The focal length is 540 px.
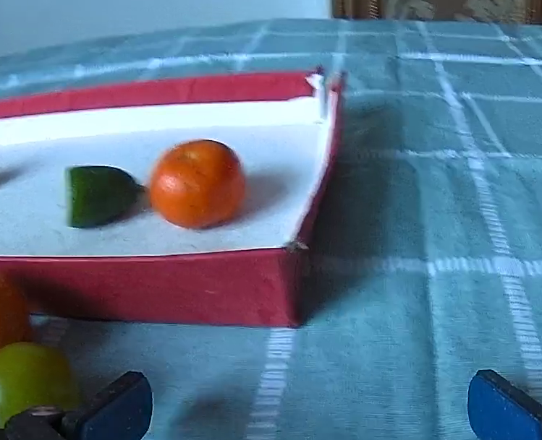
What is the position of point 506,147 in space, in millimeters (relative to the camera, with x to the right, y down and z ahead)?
(139, -45, 299)

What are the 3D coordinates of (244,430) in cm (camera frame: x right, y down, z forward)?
(-0.8, 6.3, 15.3)

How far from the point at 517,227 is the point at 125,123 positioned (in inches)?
9.93

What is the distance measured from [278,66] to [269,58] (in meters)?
0.029

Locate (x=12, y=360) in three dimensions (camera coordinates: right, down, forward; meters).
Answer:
(-0.078, 0.041, 0.145)

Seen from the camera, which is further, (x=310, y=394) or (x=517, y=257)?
(x=517, y=257)

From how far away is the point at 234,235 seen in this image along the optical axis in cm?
24.1

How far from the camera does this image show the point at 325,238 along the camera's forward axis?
235mm

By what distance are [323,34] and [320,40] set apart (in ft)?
0.088

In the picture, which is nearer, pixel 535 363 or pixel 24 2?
pixel 535 363

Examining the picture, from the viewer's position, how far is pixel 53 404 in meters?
0.141

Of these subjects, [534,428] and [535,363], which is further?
[535,363]

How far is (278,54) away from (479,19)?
53.0cm

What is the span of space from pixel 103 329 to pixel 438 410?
12.5cm

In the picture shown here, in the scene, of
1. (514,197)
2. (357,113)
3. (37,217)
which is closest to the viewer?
(514,197)

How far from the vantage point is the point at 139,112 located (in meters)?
0.349

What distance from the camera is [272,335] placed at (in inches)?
7.39

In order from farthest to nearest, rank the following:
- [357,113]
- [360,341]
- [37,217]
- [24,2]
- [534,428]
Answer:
1. [24,2]
2. [357,113]
3. [37,217]
4. [360,341]
5. [534,428]

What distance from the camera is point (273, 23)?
2.029 feet

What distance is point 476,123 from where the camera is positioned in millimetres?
329

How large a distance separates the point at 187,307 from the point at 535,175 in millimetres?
198

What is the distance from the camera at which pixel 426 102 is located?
0.365 meters

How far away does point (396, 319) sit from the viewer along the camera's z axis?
188 mm
